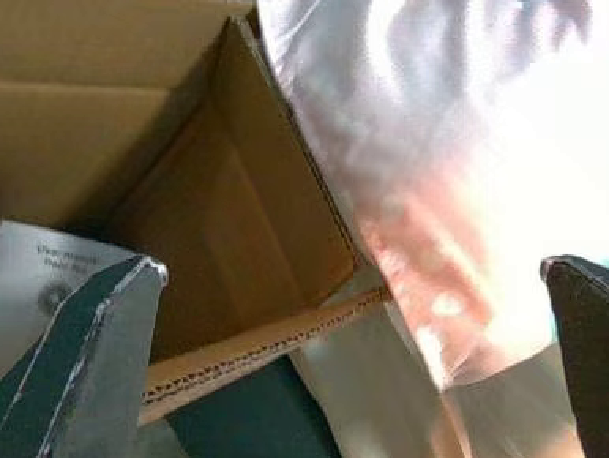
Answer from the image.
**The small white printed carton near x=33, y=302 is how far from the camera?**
485 millimeters or so.

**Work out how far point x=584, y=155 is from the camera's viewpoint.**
Roughly 374 millimeters.

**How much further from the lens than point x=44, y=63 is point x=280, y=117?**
77 millimeters.

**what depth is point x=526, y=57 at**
Depth: 378 millimeters.

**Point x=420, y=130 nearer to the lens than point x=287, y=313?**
yes

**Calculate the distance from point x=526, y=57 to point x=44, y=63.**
Looks like 275 millimeters.

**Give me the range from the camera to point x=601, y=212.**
375 millimeters.

